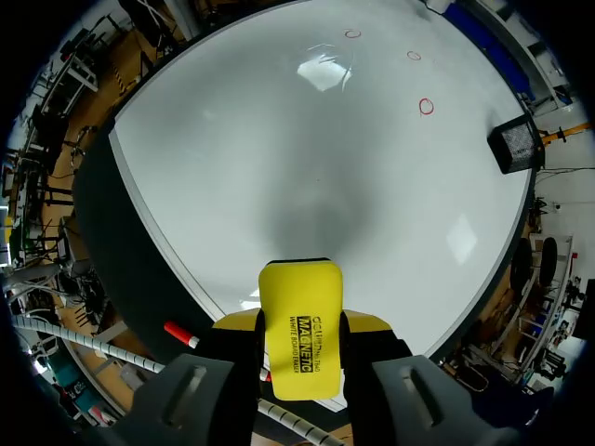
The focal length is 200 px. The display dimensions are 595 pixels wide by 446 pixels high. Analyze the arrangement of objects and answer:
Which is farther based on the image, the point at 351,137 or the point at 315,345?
the point at 351,137

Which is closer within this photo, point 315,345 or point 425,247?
point 315,345

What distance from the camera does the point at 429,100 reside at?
7.22 inches

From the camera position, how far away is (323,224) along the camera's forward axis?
0.18 meters

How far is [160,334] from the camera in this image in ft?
0.59

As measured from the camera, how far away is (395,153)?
18.3cm

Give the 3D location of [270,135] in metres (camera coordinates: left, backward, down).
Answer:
(0.032, -0.178, -0.092)

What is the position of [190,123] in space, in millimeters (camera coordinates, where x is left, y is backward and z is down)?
(128, -174, -120)

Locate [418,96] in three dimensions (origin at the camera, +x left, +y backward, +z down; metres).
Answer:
(-0.155, -0.183, -0.175)

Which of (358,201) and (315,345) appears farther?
(358,201)

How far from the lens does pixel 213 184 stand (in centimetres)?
17.7

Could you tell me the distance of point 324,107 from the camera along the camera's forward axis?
179 millimetres

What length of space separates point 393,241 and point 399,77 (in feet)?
0.72

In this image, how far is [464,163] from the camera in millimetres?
187

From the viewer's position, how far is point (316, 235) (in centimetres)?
18.2

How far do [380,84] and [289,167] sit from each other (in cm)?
16.3

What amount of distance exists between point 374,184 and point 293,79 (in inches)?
5.93

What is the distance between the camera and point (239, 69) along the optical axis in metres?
0.17

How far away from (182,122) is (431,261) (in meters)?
0.33

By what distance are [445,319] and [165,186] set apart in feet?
1.26

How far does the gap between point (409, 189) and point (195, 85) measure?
0.939 feet
